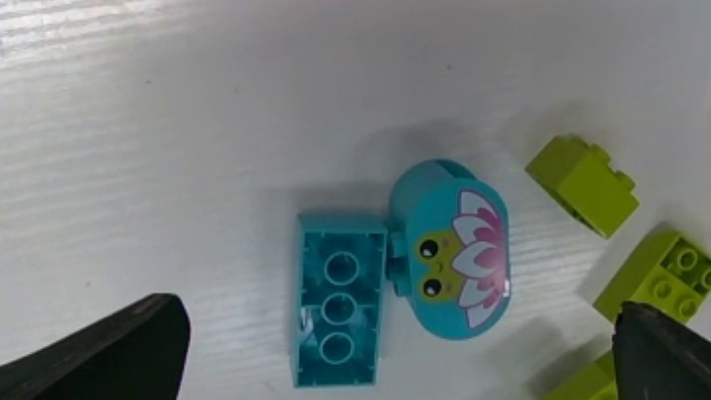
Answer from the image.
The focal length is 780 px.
In camera coordinates, the lime brick at (573, 171) has a depth of 28.8 cm.
The lime brick at (573, 171) is roughly 2.4 cm across.
Based on the photo, the length of the lime brick at (573, 171) is estimated at 4.2 cm.
